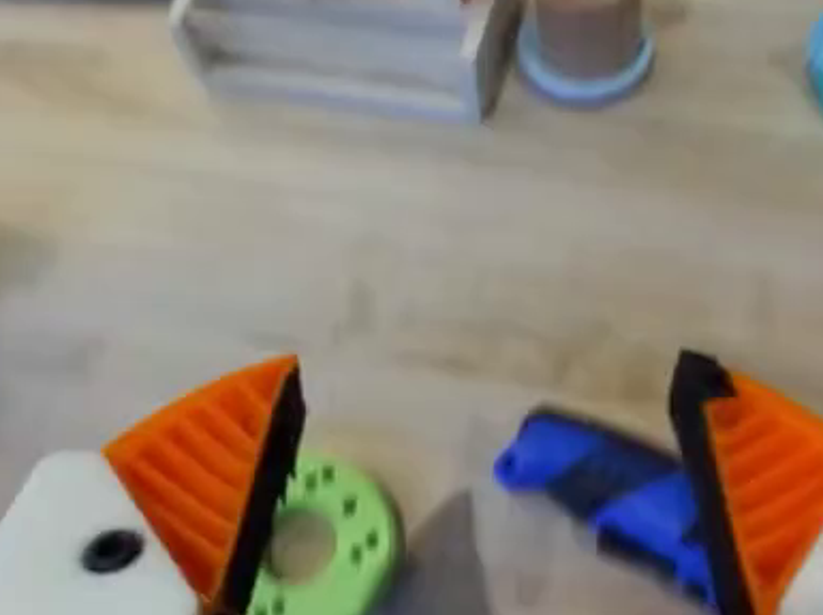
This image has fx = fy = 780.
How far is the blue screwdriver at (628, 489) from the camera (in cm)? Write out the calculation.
Real span ≈ 4.9 cm
Edge pixels: (599, 543), (651, 447)
Apparent span = √((651 - 599)² + (543 - 447)²) = 109 px
Depth = focal length · real span / apparent span = 780 · 4.9 / 109 = 35.1 cm
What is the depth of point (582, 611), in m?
0.34
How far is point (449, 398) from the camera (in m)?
0.39
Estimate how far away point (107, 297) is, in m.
0.43
